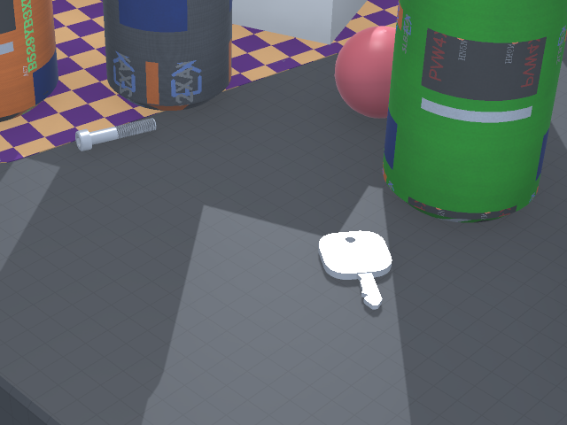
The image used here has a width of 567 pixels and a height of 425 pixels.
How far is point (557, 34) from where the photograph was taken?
46.0 centimetres

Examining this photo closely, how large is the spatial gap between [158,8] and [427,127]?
5.40 inches

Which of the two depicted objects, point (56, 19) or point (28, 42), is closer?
point (28, 42)

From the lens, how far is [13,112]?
1.806 ft

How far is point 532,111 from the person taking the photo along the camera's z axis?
1.554 ft

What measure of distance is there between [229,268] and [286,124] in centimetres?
11.4

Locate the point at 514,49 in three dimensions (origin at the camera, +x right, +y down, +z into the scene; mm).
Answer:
(86, -61, 452)

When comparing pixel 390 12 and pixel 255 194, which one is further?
pixel 390 12

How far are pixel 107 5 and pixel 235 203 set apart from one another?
115mm

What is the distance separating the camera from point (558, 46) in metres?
0.465

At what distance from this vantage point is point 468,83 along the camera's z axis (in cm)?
46.1

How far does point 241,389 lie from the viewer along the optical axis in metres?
0.417

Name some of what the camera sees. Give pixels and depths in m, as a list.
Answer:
- ball [367,71]: 0.545 m
- key [357,260]: 0.475 m

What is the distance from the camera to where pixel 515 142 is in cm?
47.8

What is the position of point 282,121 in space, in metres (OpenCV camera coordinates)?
(-0.001, -0.043, 0.567)

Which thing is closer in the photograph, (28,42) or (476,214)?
(476,214)

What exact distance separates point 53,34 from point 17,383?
0.205 m

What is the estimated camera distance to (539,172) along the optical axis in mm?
503
